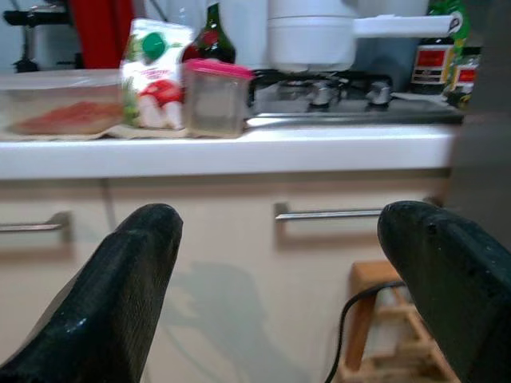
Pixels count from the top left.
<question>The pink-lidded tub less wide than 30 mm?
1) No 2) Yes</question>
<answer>1)</answer>
